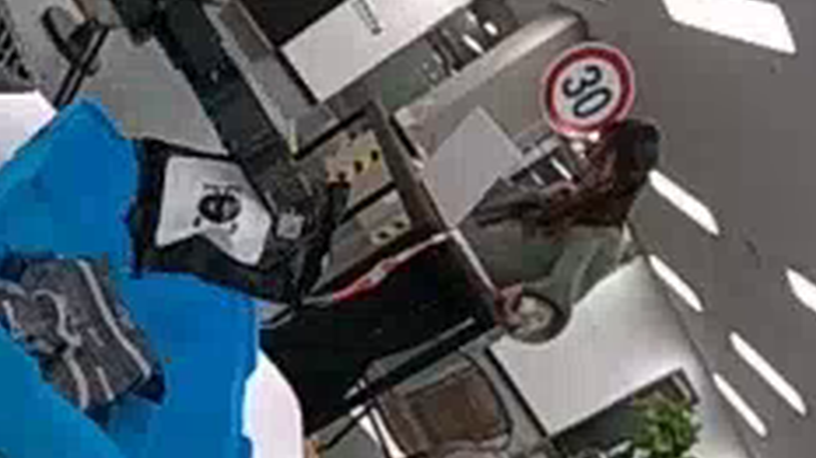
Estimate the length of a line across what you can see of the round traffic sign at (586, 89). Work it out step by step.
True size ≈ 40.5 cm
Endpoints: (544, 89), (632, 89)
Size in the image = 632 − 544 = 88 px
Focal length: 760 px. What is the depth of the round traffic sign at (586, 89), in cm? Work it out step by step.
Depth = focal length × true size ÷ size in the image = 760 × 40.5 ÷ 88 = 349.8 cm
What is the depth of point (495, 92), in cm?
640.1
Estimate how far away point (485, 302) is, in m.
1.782
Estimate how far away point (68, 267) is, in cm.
53.8
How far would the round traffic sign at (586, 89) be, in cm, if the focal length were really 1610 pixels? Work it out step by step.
Depth = focal length × true size ÷ size in the image = 1610 × 40.5 ÷ 88 = 741.0 cm
